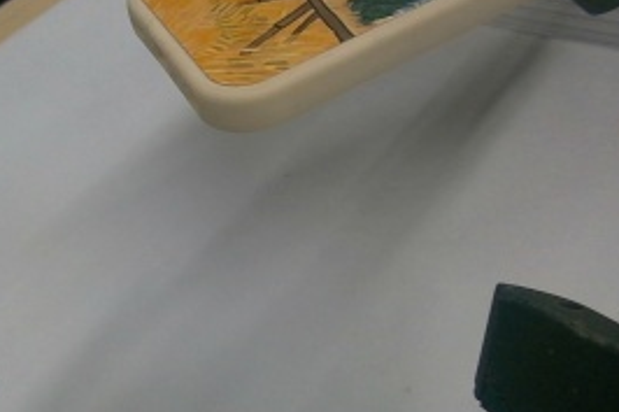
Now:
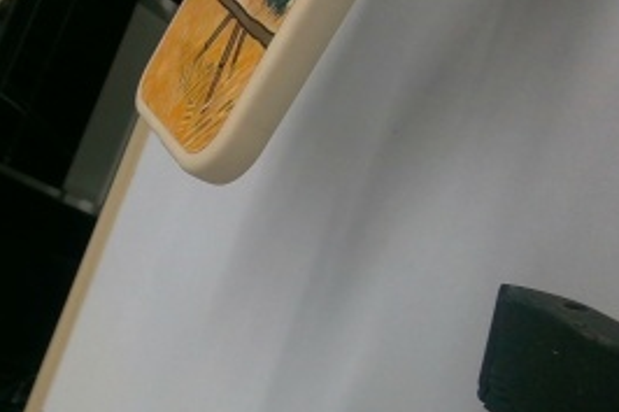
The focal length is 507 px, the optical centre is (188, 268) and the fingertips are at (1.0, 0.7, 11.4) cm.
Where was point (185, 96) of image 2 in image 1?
[217, 27]
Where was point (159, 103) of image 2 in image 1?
[172, 15]
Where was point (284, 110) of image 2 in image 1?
[323, 102]
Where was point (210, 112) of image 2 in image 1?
[252, 59]
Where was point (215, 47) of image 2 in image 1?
[272, 7]
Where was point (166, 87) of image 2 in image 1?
[187, 5]
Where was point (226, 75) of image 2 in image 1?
[284, 38]
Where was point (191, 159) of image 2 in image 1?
[215, 89]
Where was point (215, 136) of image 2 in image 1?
[255, 82]
